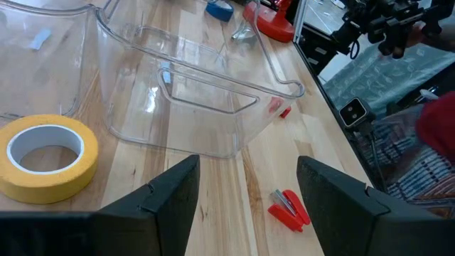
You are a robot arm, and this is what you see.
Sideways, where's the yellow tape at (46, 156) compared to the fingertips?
158 millimetres to the left
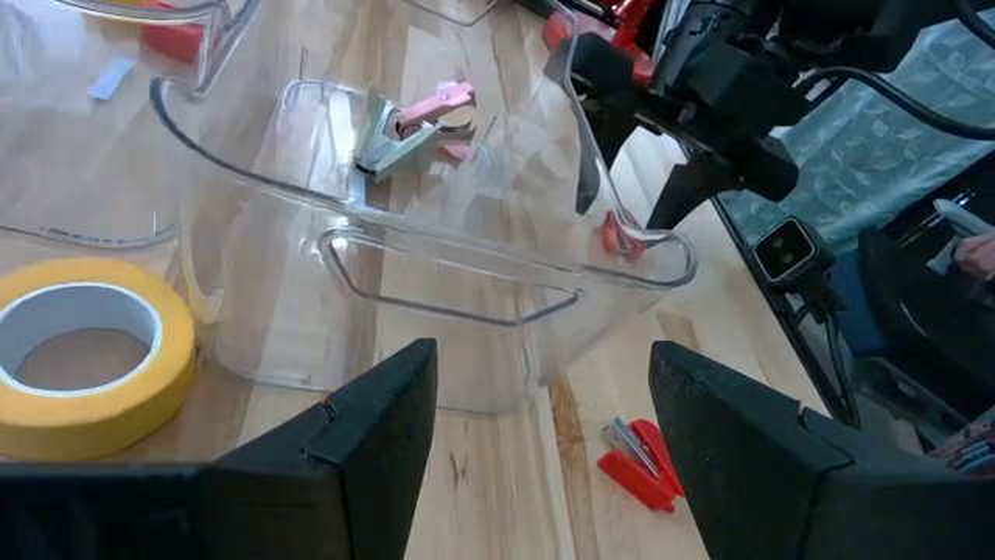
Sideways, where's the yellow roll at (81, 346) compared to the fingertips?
161 millimetres to the left
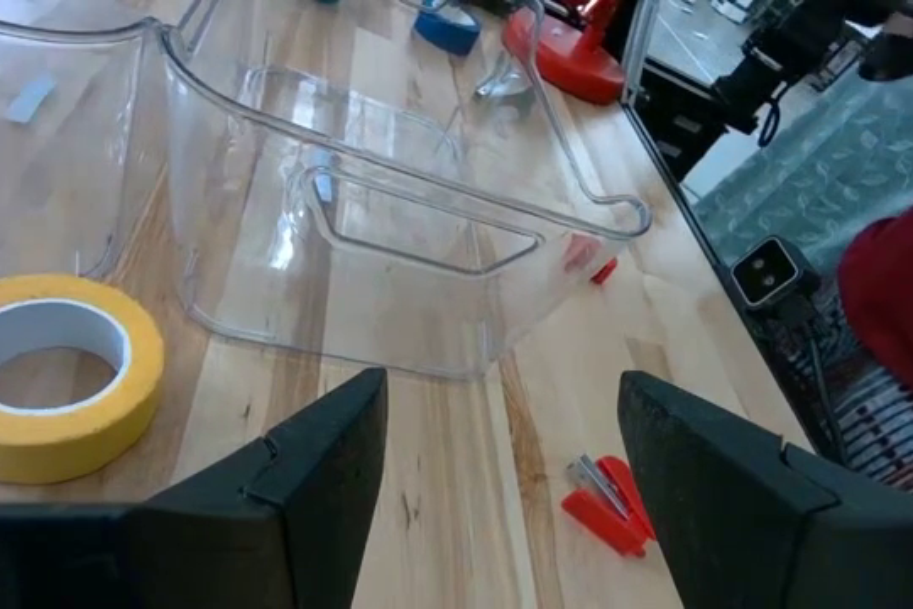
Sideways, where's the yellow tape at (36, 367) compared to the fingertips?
155 millimetres to the left
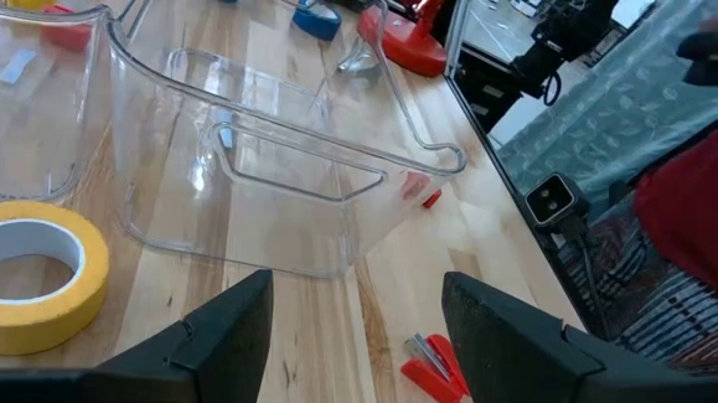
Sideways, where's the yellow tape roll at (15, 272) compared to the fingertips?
155 millimetres to the left
